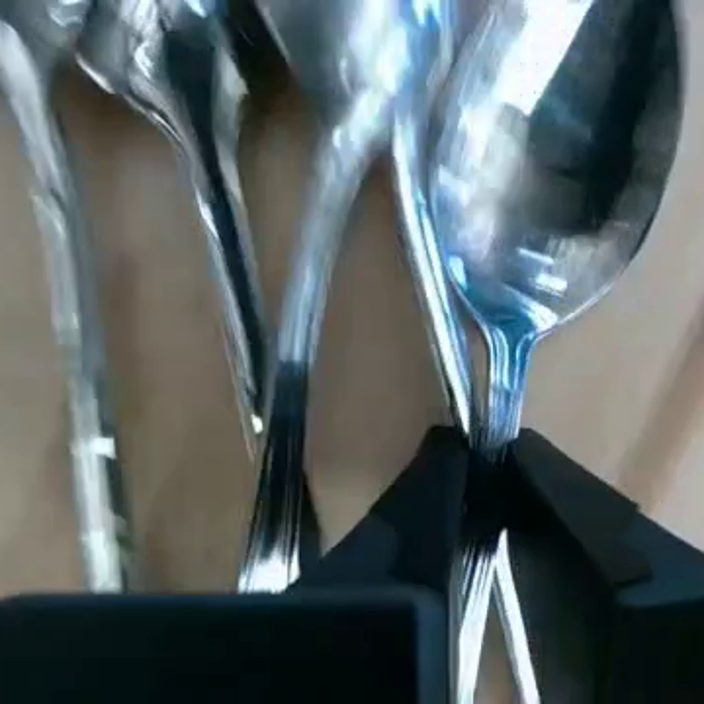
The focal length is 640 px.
Right now, the shiny silver metal spoon at column 554, row 186 is 0.047 m from the gripper tips.
